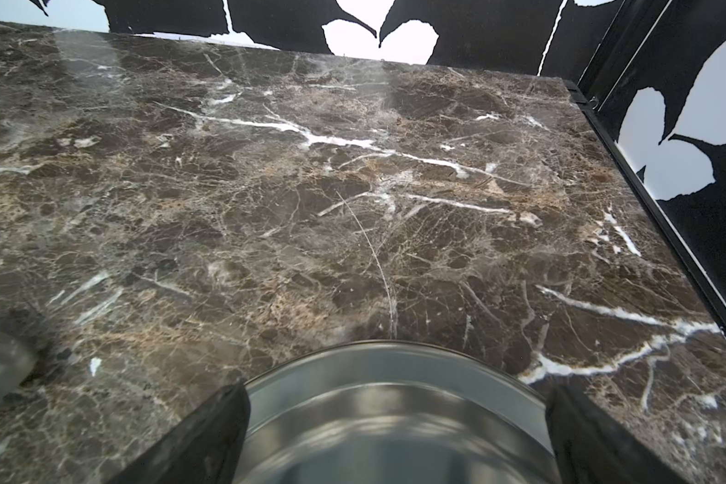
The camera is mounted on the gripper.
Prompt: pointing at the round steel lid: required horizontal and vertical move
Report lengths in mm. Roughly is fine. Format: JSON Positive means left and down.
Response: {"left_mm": 13, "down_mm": 53}

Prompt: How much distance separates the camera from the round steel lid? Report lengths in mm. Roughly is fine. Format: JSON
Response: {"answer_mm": 146}

